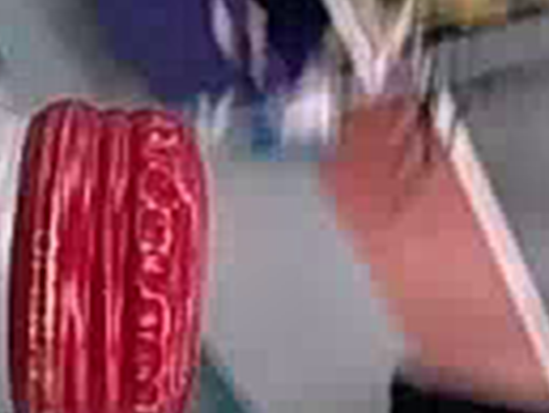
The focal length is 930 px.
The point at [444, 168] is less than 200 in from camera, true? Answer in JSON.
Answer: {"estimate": true}
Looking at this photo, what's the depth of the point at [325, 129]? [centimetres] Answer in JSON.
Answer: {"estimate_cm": 268.4}
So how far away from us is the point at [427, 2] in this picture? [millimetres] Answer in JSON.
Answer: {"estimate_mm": 2192}
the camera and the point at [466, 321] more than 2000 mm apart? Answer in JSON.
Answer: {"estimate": true}
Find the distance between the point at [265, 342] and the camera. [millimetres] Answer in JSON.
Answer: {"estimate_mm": 2454}
